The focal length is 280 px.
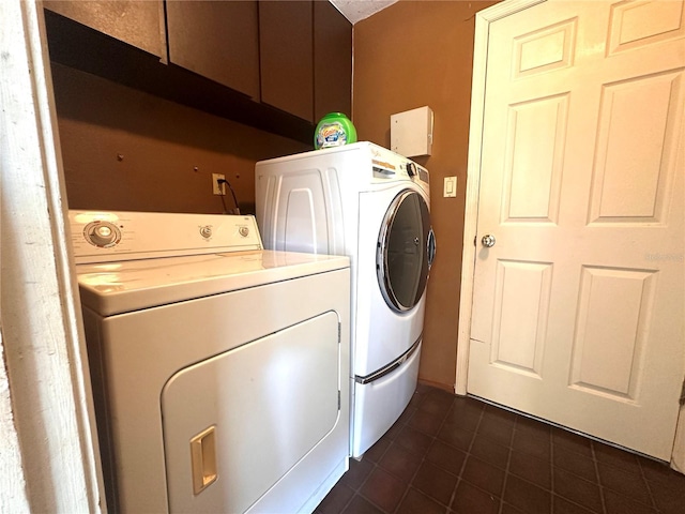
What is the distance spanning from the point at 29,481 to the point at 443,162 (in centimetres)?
182

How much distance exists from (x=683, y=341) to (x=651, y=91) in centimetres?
101

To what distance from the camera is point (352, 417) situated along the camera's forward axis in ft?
3.73

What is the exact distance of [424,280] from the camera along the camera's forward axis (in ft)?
4.75

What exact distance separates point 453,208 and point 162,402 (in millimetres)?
1586

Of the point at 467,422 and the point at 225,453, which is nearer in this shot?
the point at 225,453

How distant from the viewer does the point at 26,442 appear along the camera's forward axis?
0.29m

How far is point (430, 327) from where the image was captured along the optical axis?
5.74 ft

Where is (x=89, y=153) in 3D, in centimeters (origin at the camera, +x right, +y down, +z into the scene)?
(-101, -41, 110)

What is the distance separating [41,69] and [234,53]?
1092 mm

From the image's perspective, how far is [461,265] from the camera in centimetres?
162

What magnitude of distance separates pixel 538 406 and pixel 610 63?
63.9 inches

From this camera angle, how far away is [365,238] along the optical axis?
107 cm

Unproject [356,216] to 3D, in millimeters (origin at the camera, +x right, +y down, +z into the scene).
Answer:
(56, -156, 1072)

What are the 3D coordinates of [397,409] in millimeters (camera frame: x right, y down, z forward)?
(276, 764, 1384)

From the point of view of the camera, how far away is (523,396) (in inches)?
58.1

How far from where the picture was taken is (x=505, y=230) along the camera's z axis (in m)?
1.47

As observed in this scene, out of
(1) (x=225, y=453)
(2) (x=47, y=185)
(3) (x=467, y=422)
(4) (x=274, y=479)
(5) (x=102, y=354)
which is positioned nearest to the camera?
(2) (x=47, y=185)

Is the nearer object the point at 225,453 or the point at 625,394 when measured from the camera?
the point at 225,453

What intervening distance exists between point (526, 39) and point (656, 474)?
6.57 feet

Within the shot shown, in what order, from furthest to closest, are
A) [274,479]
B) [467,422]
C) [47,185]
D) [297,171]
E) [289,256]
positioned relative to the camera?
[467,422] → [297,171] → [289,256] → [274,479] → [47,185]

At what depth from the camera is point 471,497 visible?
104 cm
